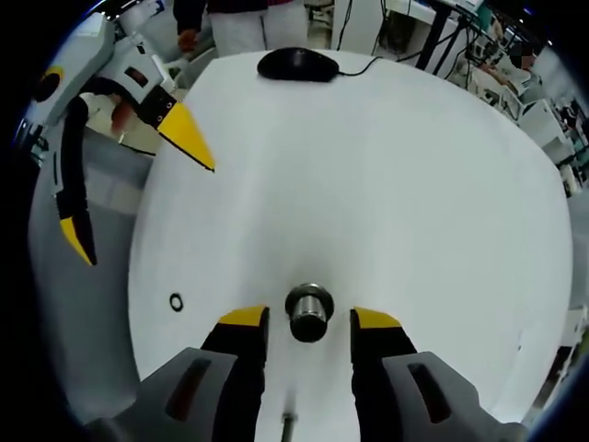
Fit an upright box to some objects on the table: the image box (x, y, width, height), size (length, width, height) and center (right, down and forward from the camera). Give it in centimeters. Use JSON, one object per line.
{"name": "metal cylinder", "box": [285, 283, 49, 60], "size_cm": [3.3, 2.6, 6.9], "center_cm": [0.9, 5.5, 11.9]}

